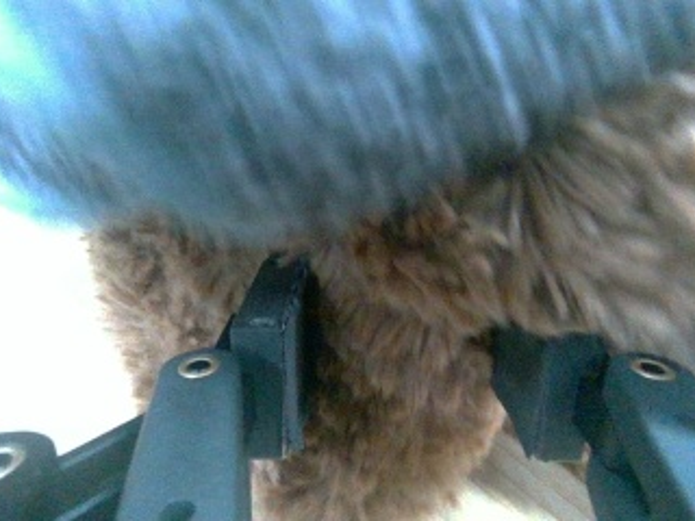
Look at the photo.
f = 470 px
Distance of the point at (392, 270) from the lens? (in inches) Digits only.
3.2
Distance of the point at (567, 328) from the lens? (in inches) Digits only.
2.9
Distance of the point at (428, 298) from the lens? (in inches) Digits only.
3.1
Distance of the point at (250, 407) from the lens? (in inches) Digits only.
2.9
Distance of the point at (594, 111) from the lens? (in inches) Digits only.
2.5
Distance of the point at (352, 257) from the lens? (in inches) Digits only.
3.3
